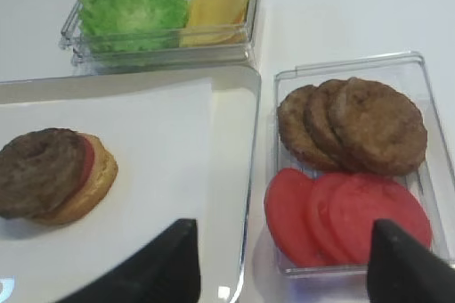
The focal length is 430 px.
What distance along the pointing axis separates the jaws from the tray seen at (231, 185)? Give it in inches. 10.0in from the fingertips.
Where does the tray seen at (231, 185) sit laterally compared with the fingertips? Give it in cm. 4.7cm left to line up with the tray seen at (231, 185).
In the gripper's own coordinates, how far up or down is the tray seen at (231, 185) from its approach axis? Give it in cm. The up/down move of the end effector in its own frame that lines it up with the tray seen at (231, 185) is 9.6cm down.
